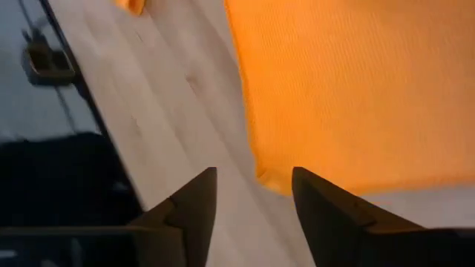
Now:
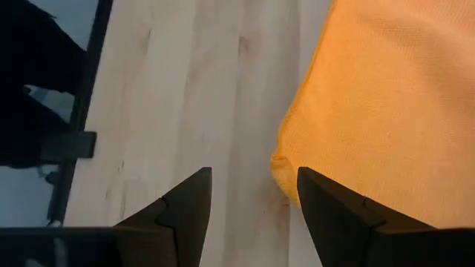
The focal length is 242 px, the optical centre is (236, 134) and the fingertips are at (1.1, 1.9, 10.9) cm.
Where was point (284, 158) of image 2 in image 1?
[267, 169]
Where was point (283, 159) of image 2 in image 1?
[266, 170]
